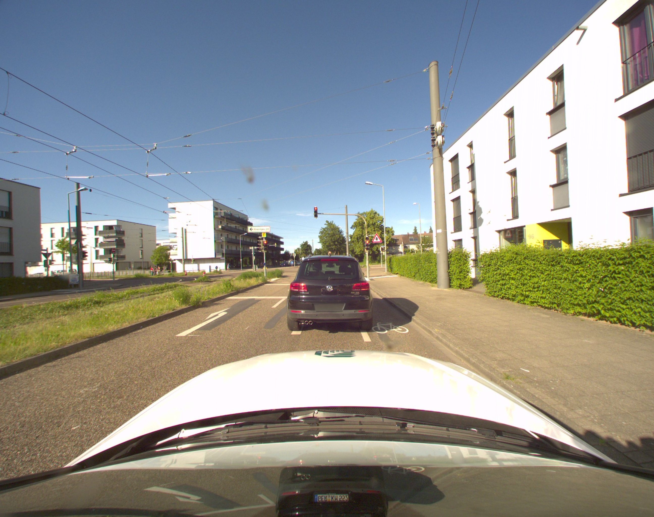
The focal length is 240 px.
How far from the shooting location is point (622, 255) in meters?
4.37

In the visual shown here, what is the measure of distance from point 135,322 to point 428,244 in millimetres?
61804

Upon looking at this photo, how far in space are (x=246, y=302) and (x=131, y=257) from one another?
72.4 meters

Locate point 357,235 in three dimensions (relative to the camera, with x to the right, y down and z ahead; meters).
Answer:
(5.15, -4.27, 48.71)

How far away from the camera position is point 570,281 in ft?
17.9

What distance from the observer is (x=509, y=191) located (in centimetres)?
1197

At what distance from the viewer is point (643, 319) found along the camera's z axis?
13.9ft

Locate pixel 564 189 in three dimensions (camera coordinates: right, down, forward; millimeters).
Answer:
(8725, -2487, 9183)

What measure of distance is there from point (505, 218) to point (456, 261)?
13.9 ft

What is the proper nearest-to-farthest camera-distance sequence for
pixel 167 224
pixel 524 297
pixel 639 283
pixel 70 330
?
1. pixel 639 283
2. pixel 70 330
3. pixel 524 297
4. pixel 167 224

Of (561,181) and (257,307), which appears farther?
(561,181)

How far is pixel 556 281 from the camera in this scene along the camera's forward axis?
5.75m

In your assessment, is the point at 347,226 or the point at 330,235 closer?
the point at 347,226

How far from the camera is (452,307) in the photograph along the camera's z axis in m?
6.75

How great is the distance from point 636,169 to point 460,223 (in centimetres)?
952

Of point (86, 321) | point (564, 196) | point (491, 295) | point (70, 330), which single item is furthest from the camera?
point (564, 196)

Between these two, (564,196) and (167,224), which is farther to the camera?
(167,224)

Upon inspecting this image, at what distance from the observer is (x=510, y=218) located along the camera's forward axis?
1193cm

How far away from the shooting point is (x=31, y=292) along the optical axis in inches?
716

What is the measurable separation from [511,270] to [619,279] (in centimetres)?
271

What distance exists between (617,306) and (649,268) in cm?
91

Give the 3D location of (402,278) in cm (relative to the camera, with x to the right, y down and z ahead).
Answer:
(494, 145, 1717)

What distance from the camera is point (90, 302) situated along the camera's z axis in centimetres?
985
